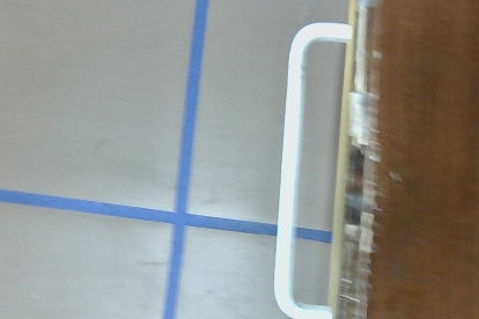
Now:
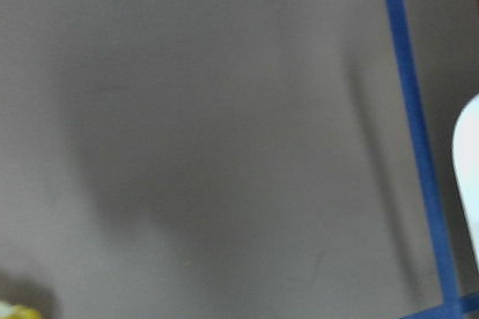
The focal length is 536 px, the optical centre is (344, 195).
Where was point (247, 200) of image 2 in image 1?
[67, 92]
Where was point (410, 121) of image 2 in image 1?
[188, 84]
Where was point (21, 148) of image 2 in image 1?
out of view
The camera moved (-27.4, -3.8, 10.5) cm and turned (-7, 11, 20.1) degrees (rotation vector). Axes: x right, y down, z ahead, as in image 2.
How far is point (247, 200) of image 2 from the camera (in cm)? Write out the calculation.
Match in image 1: (67, 92)
Lens distortion: small
Without the rotation = (67, 92) rotated by (7, -11, -20.1) degrees = (-122, 144)
Shift in x = -122 - 247 = -369 px
Pixels from centre = -122 - 344 = -466 px
Depth = (focal length * move right - pixels from centre * move ahead) / shift = (536 * (-27.4) - (-466) * 10.5) / (-369) = (-14686.4 - (-4893)) / (-369) = -9793.4 / (-369) = 26.5 cm
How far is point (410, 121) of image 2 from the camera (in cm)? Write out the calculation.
Match in image 1: (188, 84)
Lens distortion: small
Without the rotation = (188, 84) rotated by (7, -11, -20.1) degrees = (18, 90)
Shift in x = 18 - 410 = -392 px
Pixels from centre = 18 - 344 = -326 px
Depth = (focal length * move right - pixels from centre * move ahead) / shift = (536 * (-27.4) - (-326) * 10.5) / (-392) = (-14686.4 - (-3423)) / (-392) = -11263.4 / (-392) = 28.7 cm
